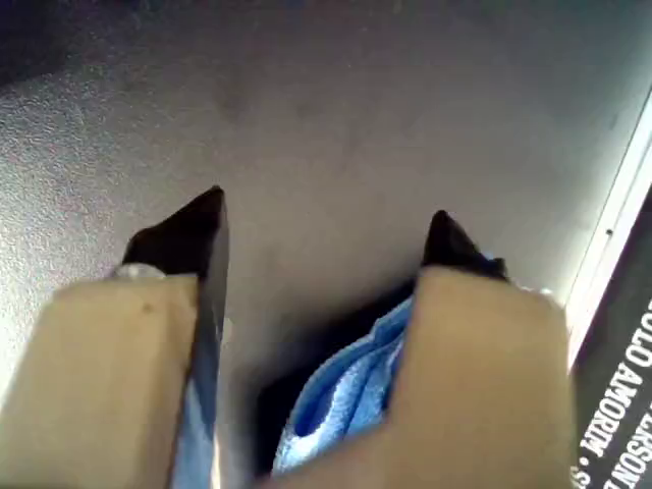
1. Is the gap between the camera and pixel (634, 293) smaller than 10 inches?
No
2. How far is pixel (645, 284) from me, looking through this camera?
Seen from the camera, pixel (645, 284) lies at a depth of 21.7 inches.
3. Tell me how far into the scene pixel (109, 220) sits, measured from the camera.
The estimated depth of pixel (109, 220) from the camera is 4.2 inches.
4. Which sits further from the lens, pixel (31, 86) or pixel (645, 408)?
Given pixel (645, 408) and pixel (31, 86), the farther one from the lens is pixel (645, 408).
5. I need the actual distance from pixel (645, 284) to pixel (44, 206), not the on-screen one.
Straight-line distance, pixel (645, 284) to pixel (44, 206): 23.9 inches.
6. What is the true 3D distance from pixel (634, 293) to pixel (645, 408)?
Going straight from pixel (634, 293) to pixel (645, 408) covers 5.6 inches.
7. Is pixel (38, 97) more distant from the camera than 5.1 inches?
No
